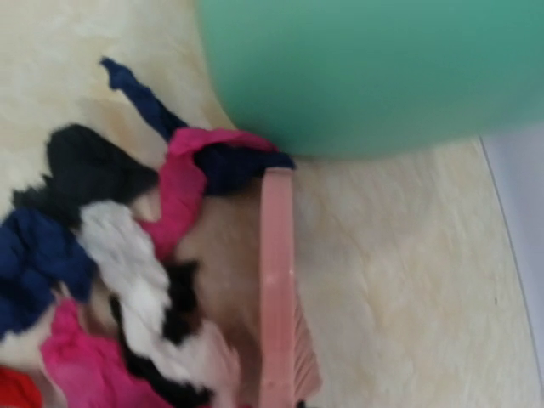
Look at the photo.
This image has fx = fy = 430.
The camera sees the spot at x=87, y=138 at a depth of 17.1 cm.
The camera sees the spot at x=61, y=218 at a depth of 16.0 cm.
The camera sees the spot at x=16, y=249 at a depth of 14.7 cm.
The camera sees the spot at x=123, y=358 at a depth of 15.3 cm.
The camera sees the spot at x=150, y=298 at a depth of 14.1 cm.
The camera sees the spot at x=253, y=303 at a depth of 21.8 cm.
